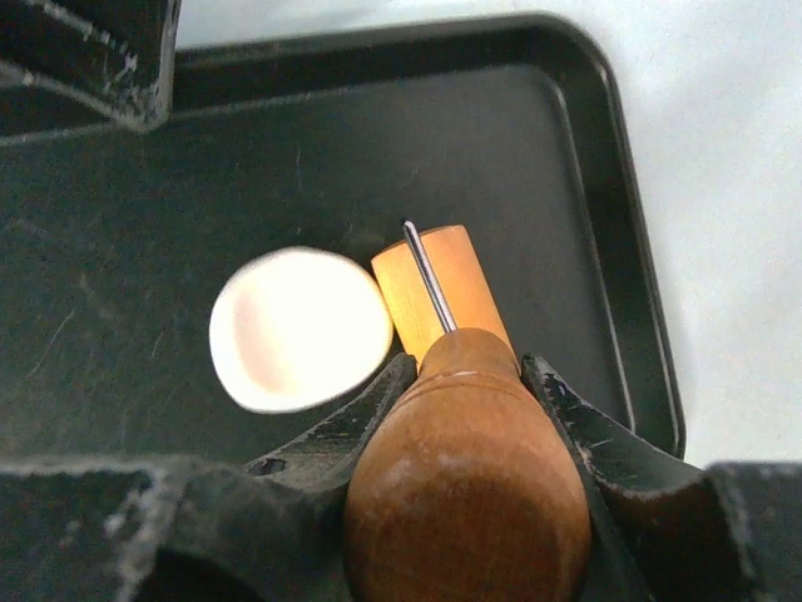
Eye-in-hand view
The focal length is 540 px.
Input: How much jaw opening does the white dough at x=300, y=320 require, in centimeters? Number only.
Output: 6.7
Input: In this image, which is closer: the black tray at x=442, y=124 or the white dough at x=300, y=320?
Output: white dough
